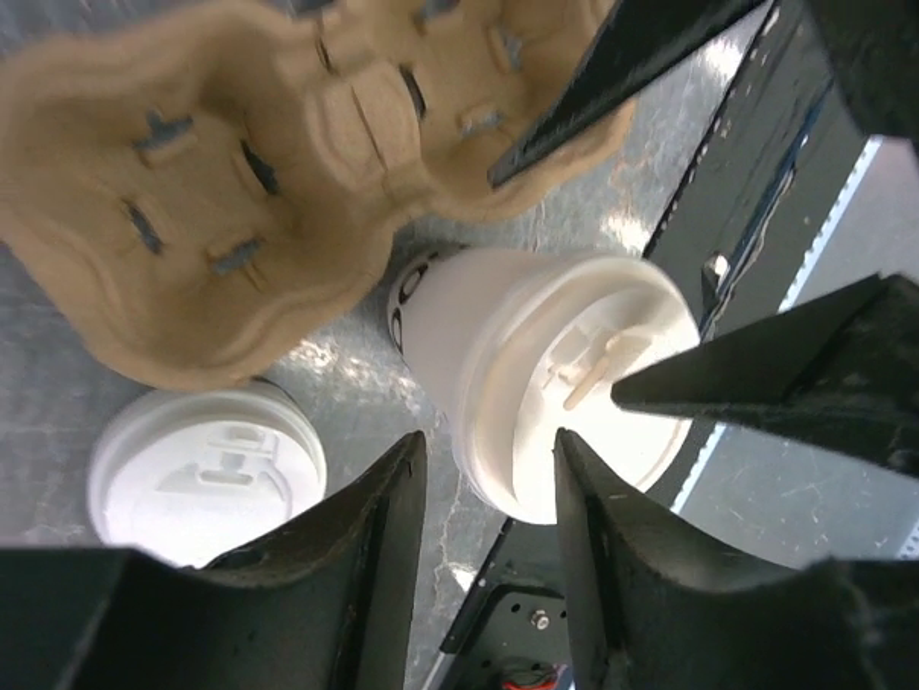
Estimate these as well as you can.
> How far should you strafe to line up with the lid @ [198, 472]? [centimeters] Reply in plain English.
To be in line with the lid @ [198, 472], the fingertips should slide 11.2 cm to the left.
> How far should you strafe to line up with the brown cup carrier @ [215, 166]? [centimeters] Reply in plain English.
To be in line with the brown cup carrier @ [215, 166], the fingertips should slide 9.9 cm to the left.
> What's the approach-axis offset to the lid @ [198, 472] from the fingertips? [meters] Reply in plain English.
Depth-wise, along the approach, the lid @ [198, 472] lies in front of the fingers by 0.034 m.
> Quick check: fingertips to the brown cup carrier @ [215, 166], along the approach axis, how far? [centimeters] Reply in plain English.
Depth-wise, along the approach, the brown cup carrier @ [215, 166] lies in front of the fingers by 11.0 cm.
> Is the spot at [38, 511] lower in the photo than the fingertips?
Yes.
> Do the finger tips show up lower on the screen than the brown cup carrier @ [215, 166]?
Yes.
